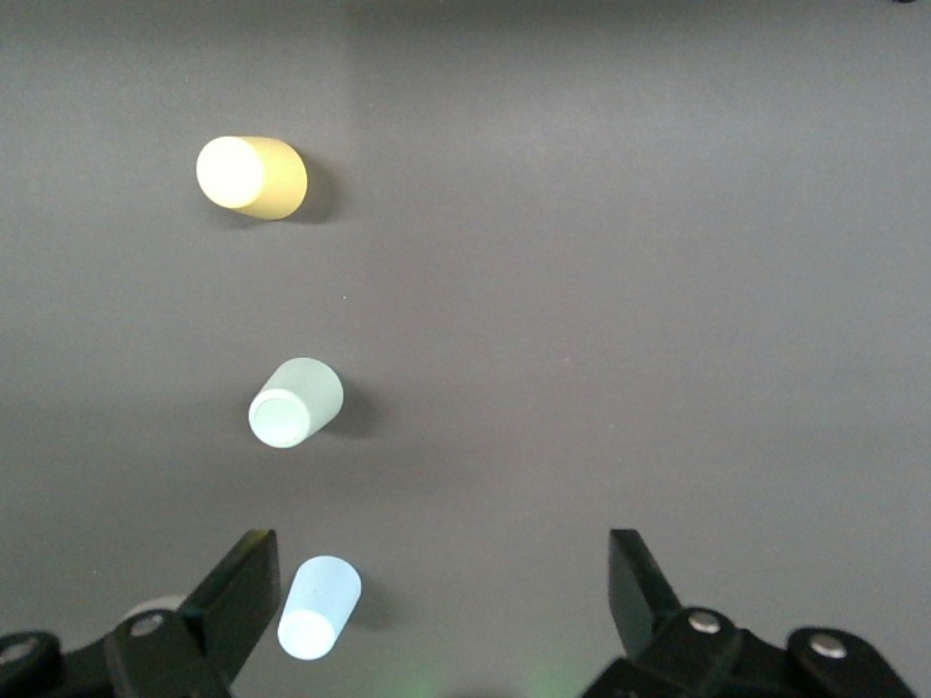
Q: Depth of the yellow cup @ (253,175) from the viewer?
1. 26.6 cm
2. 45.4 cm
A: 2.
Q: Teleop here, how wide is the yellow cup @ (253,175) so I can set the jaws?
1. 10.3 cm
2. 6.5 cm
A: 2.
